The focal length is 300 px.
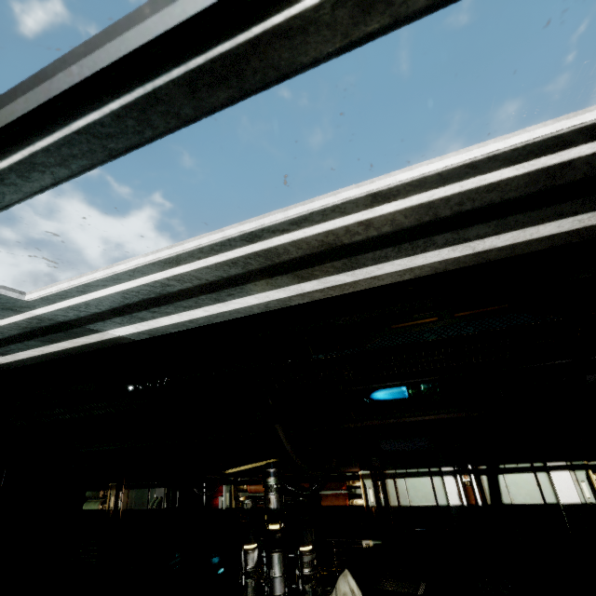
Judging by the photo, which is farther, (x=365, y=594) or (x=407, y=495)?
(x=407, y=495)

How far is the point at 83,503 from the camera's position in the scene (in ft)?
28.8

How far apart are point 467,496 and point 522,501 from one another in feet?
3.09

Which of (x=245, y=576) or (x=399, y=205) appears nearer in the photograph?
(x=399, y=205)

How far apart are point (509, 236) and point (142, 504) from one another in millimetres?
10323

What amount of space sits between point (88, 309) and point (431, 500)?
7.11m

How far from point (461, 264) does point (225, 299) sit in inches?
33.2

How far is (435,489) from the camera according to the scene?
19.5 ft

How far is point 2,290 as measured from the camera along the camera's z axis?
916 millimetres

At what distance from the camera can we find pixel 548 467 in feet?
17.9

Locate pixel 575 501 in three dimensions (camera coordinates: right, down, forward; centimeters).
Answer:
(482, 354, 518)

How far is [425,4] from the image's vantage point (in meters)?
0.36

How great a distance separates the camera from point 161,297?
3.42ft

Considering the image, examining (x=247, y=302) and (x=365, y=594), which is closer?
(x=247, y=302)

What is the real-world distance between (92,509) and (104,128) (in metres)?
11.7

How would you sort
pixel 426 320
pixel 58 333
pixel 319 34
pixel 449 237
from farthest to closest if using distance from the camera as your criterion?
pixel 426 320
pixel 58 333
pixel 449 237
pixel 319 34

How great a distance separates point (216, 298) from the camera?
43.1 inches

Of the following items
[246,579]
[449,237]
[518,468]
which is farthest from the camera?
[518,468]

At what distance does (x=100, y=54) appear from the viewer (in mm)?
333

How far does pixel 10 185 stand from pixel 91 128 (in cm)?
23

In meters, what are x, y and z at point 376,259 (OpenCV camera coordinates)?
(0.25, -0.12, 0.93)

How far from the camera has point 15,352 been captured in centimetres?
147

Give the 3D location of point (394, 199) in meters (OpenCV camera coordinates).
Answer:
(0.22, -0.22, 0.68)
